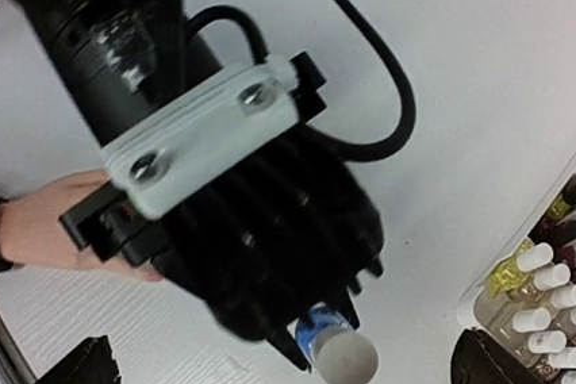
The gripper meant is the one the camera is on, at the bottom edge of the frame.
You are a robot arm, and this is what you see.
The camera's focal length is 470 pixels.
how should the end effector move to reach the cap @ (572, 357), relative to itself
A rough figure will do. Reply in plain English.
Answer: Shift 200 millimetres right, 164 millimetres down and 93 millimetres forward.
